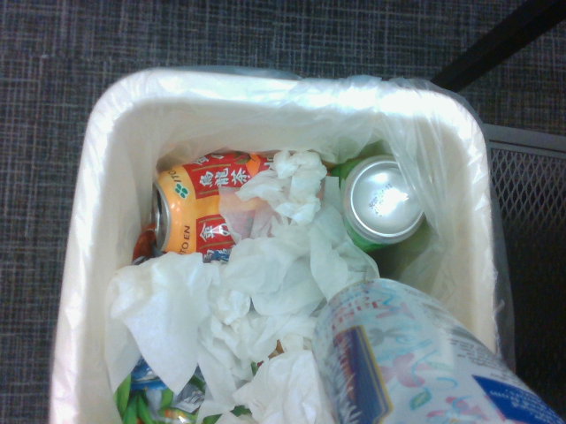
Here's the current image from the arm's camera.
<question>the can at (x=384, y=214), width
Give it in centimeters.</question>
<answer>4.1 cm</answer>
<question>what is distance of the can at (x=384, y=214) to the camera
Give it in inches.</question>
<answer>12.6 in</answer>
